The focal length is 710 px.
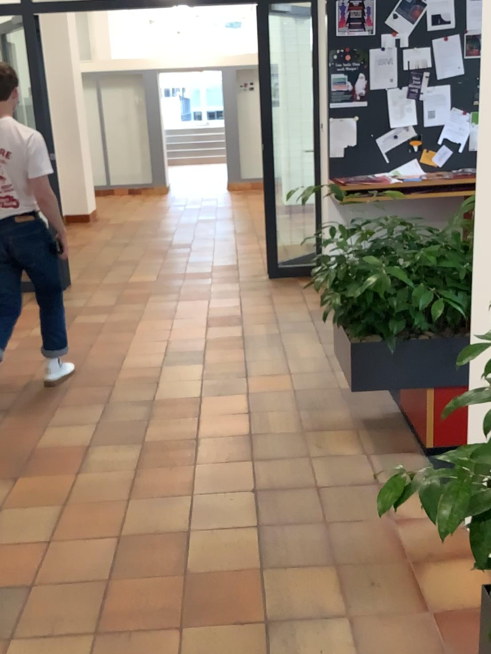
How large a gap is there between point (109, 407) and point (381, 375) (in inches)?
58.5

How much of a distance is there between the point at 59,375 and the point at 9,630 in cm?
202

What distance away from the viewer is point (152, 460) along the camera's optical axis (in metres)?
3.15

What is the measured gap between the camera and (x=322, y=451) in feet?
10.4

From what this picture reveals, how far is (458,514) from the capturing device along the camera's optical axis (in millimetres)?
1155

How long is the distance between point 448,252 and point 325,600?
4.62 ft

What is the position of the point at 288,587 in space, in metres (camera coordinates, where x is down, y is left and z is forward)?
(0.82, -0.14, 2.31)

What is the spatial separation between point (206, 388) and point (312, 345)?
906mm

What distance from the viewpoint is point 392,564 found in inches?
94.4

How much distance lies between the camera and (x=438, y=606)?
7.27 ft

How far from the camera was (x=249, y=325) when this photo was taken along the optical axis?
4935 mm

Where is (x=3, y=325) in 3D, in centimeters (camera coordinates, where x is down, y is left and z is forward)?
(-1, 135, 400)

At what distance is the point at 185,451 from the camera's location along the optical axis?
3.23m

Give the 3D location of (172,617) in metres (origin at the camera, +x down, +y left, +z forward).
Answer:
(0.88, 0.22, 2.22)

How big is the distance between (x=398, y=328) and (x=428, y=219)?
2.17ft

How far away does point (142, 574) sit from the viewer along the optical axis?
7.92 feet

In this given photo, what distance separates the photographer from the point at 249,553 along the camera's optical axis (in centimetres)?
249
